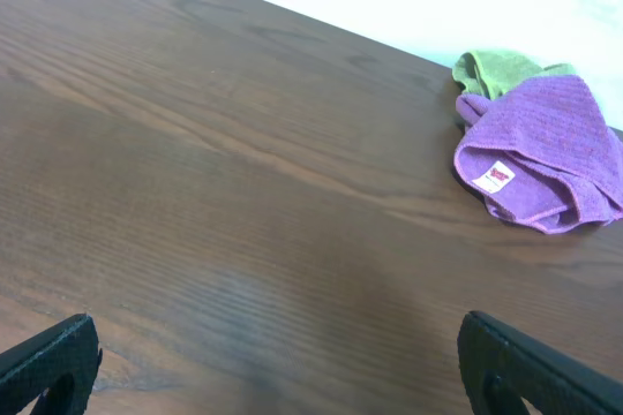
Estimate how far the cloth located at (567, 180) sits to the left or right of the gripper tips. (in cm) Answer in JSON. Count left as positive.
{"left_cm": -25.7}
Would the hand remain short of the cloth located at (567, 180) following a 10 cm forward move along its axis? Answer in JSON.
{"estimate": true}
